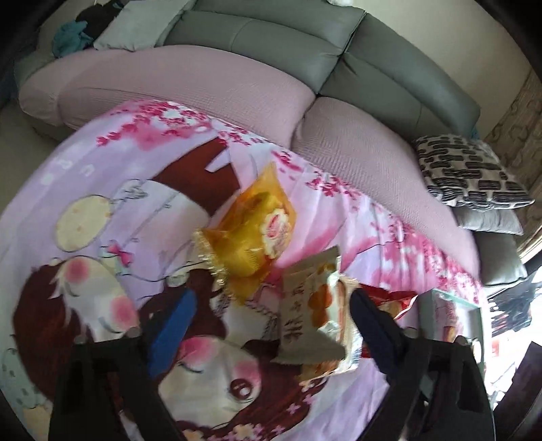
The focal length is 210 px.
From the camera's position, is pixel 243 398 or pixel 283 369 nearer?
pixel 243 398

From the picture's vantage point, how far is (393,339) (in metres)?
0.066

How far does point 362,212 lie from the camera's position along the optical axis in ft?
0.945

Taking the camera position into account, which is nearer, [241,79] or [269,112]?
[269,112]

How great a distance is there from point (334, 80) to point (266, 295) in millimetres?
861

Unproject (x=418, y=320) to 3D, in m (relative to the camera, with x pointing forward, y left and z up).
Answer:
(0.222, -0.211, -0.123)

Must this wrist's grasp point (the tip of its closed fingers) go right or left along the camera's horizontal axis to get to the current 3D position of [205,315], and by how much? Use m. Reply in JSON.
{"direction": "left", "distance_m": 0.050}

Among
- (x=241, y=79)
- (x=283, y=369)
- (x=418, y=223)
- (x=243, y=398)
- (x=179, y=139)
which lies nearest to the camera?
(x=243, y=398)

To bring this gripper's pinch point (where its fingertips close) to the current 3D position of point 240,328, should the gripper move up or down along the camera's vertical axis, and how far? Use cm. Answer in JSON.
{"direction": "down", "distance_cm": 4.2}

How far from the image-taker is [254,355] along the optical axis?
147 mm

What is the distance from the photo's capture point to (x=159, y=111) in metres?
0.247

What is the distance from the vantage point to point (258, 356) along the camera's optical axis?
0.484ft

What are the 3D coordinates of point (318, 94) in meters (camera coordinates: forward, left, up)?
(0.704, -0.199, 0.574)

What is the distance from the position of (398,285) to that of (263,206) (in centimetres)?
21.8

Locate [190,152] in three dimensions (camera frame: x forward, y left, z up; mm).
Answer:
(221, 94, 96)

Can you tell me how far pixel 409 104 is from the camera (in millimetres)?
603

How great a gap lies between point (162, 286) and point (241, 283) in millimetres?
65

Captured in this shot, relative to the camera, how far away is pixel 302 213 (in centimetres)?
23.8

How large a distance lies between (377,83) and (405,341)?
0.923 m

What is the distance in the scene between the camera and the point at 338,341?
0.415 ft

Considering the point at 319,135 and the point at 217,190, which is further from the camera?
the point at 319,135

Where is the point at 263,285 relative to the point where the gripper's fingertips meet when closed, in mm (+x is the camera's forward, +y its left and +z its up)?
(50, 6, -11)

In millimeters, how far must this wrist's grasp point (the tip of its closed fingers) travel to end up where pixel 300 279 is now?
42

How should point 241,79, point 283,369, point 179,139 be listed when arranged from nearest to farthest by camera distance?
point 283,369 → point 179,139 → point 241,79

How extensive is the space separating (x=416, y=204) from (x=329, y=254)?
0.370 m

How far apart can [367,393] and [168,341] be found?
0.668 ft

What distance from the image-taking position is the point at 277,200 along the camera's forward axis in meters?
0.168
